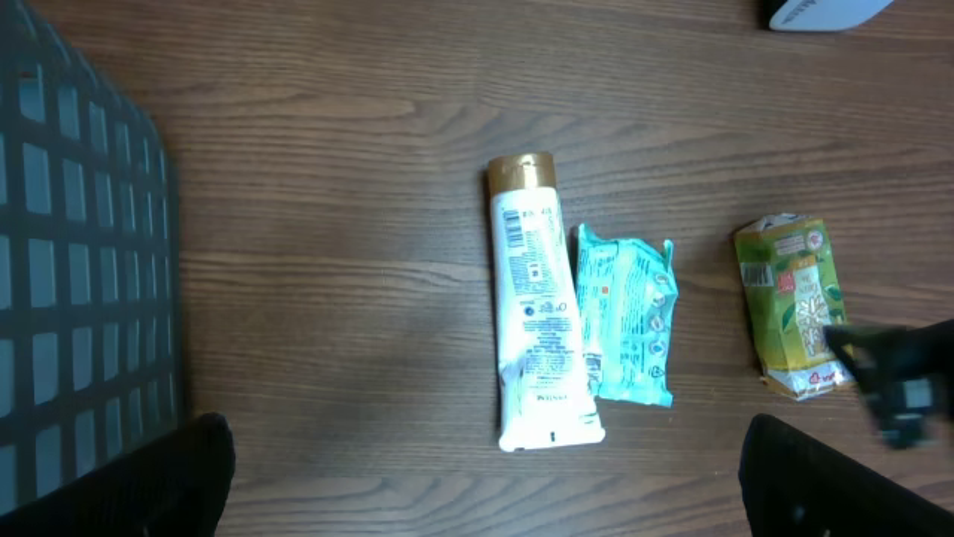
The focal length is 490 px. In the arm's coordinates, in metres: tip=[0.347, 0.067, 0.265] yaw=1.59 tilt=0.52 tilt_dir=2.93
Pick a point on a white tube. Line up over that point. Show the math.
White tube: at (547, 407)
Spot straight below the gripper: (429, 332)
Error right in the picture ≈ 0.082 m
Error up in the picture ≈ -0.051 m
Picture right, in the arm's axes = (cos(yaw), sin(yaw)) = (cos(1.59), sin(1.59)) = (-0.019, 1.000)
Picture up, in the arm's axes = (-sin(yaw), cos(yaw)) = (-1.000, -0.019)
Move = error right * picture right + error up * picture up = 0.082 * (-0.019, 1.000) + (-0.051) * (-1.000, -0.019) = (0.049, 0.083) m
Target = tip + move = (0.347, 0.067) + (0.049, 0.083) = (0.396, 0.150) m
Distance to move = sqrt(0.049^2 + 0.083^2) = 0.096 m
Already lined up (within 0.02 m)? 0.096 >= 0.02, so no
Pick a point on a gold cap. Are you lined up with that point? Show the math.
Gold cap: at (517, 172)
Spot straight below the gripper: (429, 332)
Error right in the picture ≈ 0.057 m
Error up in the picture ≈ 0.112 m
Picture right, in the arm's axes = (cos(yaw), sin(yaw)) = (cos(1.59), sin(1.59)) = (-0.019, 1.000)
Picture up, in the arm's axes = (-sin(yaw), cos(yaw)) = (-1.000, -0.019)
Move = error right * picture right + error up * picture up = 0.057 * (-0.019, 1.000) + 0.112 * (-1.000, -0.019) = (-0.113, 0.055) m
Target = tip + move = (0.347, 0.067) + (-0.113, 0.055) = (0.234, 0.122) m
Distance to move = sqrt((-0.113)^2 + 0.055^2) = 0.126 m
Lined up (within 0.02 m)? 0.126 >= 0.02, so no
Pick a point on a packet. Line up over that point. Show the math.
Packet: at (628, 291)
Spot straight below the gripper: (429, 332)
Error right in the picture ≈ 0.144 m
Error up in the picture ≈ 0.031 m
Picture right, in the arm's axes = (cos(yaw), sin(yaw)) = (cos(1.59), sin(1.59)) = (-0.019, 1.000)
Picture up, in the arm's axes = (-sin(yaw), cos(yaw)) = (-1.000, -0.019)
Move = error right * picture right + error up * picture up = 0.144 * (-0.019, 1.000) + 0.031 * (-1.000, -0.019) = (-0.034, 0.143) m
Target = tip + move = (0.347, 0.067) + (-0.034, 0.143) = (0.313, 0.210) m
Distance to move = sqrt((-0.034)^2 + 0.143^2) = 0.147 m
Already lined up (within 0.02 m)? 0.147 >= 0.02, so no
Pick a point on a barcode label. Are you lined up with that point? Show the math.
Barcode label: at (756, 270)
Spot straight below the gripper: (429, 332)
Error right in the picture ≈ 0.252 m
Error up in the picture ≈ 0.049 m
Picture right, in the arm's axes = (cos(yaw), sin(yaw)) = (cos(1.59), sin(1.59)) = (-0.019, 1.000)
Picture up, in the arm's axes = (-sin(yaw), cos(yaw)) = (-1.000, -0.019)
Move = error right * picture right + error up * picture up = 0.252 * (-0.019, 1.000) + 0.049 * (-1.000, -0.019) = (-0.054, 0.251) m
Target = tip + move = (0.347, 0.067) + (-0.054, 0.251) = (0.293, 0.318) m
Distance to move = sqrt((-0.054)^2 + 0.251^2) = 0.257 m
Lined up (within 0.02 m)? 0.257 >= 0.02, so no
